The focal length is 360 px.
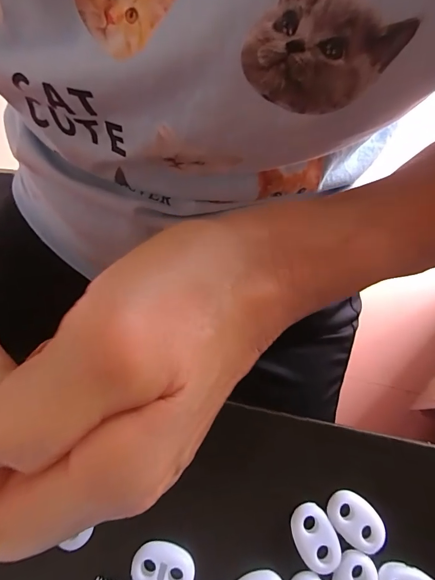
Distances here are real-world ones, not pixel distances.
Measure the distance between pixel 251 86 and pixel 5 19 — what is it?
0.357 feet

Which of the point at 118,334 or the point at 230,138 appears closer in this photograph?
the point at 118,334

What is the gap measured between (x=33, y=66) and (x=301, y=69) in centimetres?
12.0

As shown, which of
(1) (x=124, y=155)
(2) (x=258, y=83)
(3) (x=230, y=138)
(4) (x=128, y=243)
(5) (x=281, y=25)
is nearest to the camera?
(5) (x=281, y=25)

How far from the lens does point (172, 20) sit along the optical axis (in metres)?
0.137

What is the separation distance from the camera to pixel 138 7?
0.466 feet

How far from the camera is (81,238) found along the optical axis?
0.907ft

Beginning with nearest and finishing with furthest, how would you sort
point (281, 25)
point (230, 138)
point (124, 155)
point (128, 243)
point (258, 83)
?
point (281, 25)
point (258, 83)
point (230, 138)
point (124, 155)
point (128, 243)

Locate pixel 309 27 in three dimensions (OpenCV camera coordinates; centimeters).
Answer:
(3.2, -9.0, 12.4)

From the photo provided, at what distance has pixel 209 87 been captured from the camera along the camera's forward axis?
0.150 m

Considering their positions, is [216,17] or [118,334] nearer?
[118,334]

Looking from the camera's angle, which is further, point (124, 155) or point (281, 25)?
point (124, 155)

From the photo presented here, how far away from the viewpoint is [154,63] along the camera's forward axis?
0.477ft

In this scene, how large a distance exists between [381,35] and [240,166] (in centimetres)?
8.7

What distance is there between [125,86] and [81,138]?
5.9cm

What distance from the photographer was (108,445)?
7.9cm

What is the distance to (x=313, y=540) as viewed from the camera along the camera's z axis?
134mm

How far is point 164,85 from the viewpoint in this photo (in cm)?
15.1

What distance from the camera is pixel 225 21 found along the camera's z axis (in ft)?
0.422

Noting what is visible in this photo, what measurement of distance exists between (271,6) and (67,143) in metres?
0.139

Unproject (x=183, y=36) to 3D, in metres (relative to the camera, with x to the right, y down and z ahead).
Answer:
(-0.013, -0.097, 0.137)

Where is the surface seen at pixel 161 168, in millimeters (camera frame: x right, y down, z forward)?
(-33, -71, 211)

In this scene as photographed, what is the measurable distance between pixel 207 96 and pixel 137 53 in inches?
1.24
